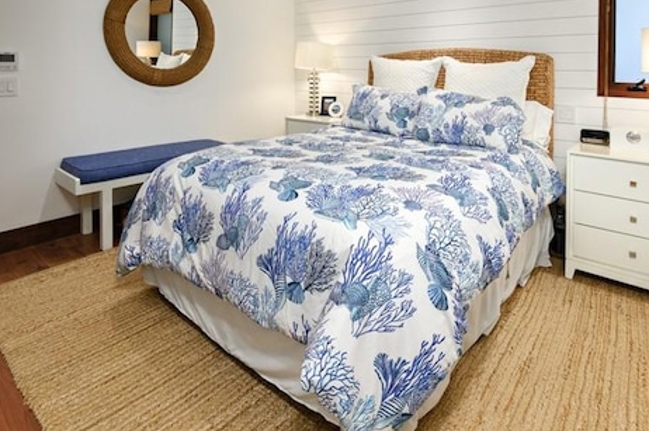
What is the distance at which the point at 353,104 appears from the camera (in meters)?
3.29

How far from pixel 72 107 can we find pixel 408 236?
10.0 ft

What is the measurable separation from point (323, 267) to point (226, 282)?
0.52 m

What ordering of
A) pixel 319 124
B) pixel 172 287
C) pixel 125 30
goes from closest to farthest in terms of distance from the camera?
1. pixel 172 287
2. pixel 125 30
3. pixel 319 124

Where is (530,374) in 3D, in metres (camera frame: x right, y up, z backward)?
(0.83, -0.64, -1.84)

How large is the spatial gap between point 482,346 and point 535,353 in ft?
0.74

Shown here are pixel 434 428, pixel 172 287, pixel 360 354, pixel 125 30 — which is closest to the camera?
pixel 360 354

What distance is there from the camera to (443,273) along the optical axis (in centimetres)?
147

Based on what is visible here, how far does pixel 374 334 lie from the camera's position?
133cm

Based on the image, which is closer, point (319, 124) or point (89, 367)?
point (89, 367)

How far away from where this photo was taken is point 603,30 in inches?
108

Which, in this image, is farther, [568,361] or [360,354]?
[568,361]

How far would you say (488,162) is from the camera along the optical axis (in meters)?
2.25

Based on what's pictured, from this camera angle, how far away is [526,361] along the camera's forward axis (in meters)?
1.92

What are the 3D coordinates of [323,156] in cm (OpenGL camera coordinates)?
(0, 31, -236)

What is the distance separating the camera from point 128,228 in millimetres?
2404

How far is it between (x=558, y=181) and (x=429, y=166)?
1.16 metres

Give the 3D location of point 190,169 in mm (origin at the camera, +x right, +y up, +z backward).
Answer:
(-621, 221, -2202)

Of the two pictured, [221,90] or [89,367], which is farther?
[221,90]

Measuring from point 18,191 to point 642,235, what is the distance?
3947 mm

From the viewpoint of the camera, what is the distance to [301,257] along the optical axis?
155cm

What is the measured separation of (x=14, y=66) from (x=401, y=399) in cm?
331

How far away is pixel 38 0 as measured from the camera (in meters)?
3.21
